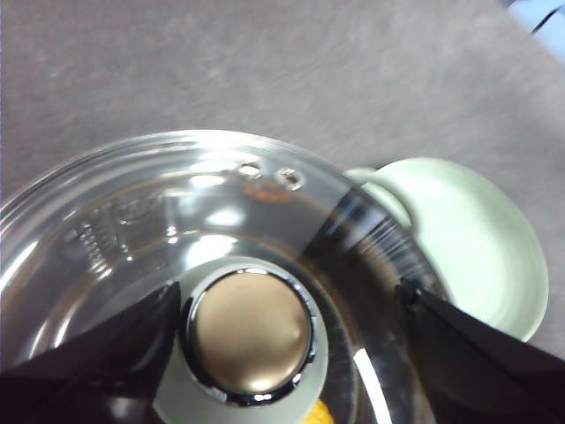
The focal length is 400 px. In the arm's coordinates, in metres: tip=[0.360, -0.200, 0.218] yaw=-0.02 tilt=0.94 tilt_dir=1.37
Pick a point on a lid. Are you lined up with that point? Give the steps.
Lid: at (281, 318)
Going straight down, the gripper lands at: (285, 299)
Error right in the image ≈ -0.001 m
Error up in the image ≈ -0.006 m
Image right, in the arm's axes = (cos(yaw), sin(yaw)) = (cos(-0.02), sin(-0.02)) = (1.000, -0.020)
Image up, in the arm's axes = (-sin(yaw), cos(yaw)) = (0.020, 1.000)
Move = error right × image right + error up × image up = -0.001 × (1.000, -0.020) + (-0.006) × (0.020, 1.000) = (-0.001, -0.006) m
Goal = tip + move = (0.360, -0.200) + (-0.001, -0.006) = (0.359, -0.206) m
Distance to move = √((-0.001)² + (-0.006)²) = 0.006 m
Lined up (within 0.02 m)? 0.006 < 0.02, so yes
